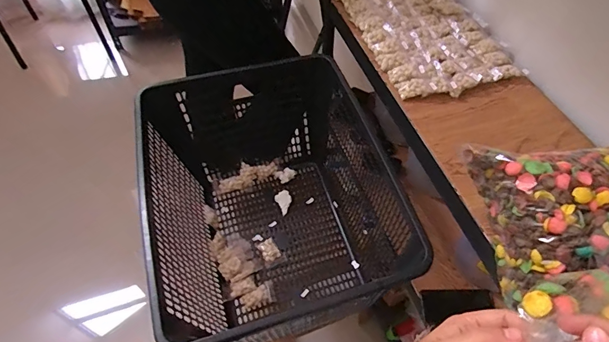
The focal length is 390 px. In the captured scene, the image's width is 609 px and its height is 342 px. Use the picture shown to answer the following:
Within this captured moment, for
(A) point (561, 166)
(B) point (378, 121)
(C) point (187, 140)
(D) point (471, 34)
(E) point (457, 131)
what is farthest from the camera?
(B) point (378, 121)

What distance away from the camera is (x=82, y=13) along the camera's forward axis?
235.2cm

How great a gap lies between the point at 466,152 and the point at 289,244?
1.891ft

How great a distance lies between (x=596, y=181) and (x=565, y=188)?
0.127 ft

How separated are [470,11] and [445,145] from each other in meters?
0.439

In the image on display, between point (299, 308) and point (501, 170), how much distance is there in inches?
20.73

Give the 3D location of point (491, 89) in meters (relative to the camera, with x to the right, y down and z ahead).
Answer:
(0.374, -0.164, 0.760)

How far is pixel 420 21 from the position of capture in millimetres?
909

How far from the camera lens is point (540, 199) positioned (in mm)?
418

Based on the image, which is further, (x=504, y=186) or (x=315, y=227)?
(x=315, y=227)

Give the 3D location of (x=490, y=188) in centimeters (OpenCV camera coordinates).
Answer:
(23.9, 2.2, 48.2)

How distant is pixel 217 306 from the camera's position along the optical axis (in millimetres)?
852

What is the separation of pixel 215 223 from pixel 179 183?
0.153 m

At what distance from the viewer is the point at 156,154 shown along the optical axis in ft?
2.723

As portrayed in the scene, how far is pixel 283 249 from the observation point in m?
0.959

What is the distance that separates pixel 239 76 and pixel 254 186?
11.55 inches

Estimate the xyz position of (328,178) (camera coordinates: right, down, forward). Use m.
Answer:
(0.069, 0.022, 1.071)

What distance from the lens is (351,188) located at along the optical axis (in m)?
1.037

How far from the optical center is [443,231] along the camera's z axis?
997mm

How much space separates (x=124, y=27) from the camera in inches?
89.64

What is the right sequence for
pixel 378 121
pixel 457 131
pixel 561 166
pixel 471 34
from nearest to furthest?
1. pixel 561 166
2. pixel 457 131
3. pixel 471 34
4. pixel 378 121

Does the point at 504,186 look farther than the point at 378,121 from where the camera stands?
No

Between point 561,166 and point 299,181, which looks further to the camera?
point 299,181
